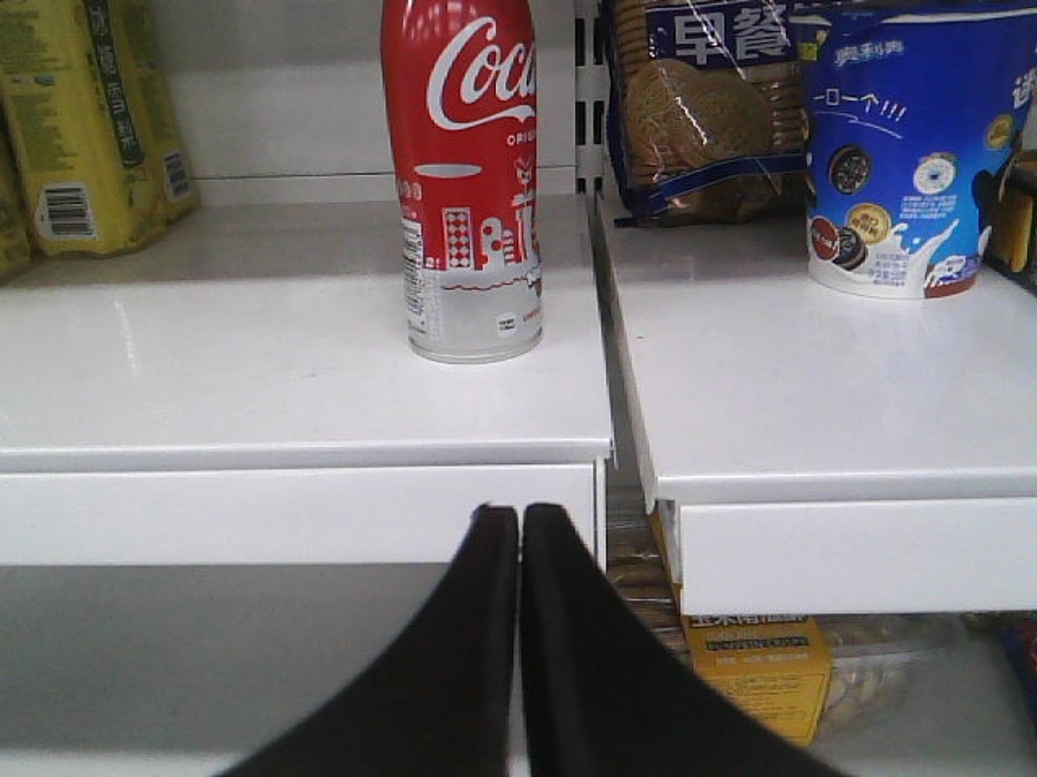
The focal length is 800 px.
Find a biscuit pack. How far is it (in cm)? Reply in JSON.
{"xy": [707, 93], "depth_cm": 41.4}
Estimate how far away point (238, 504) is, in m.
0.25
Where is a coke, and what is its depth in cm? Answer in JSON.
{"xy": [459, 57], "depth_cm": 24.6}
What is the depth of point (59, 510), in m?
0.26
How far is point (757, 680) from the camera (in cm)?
43.7
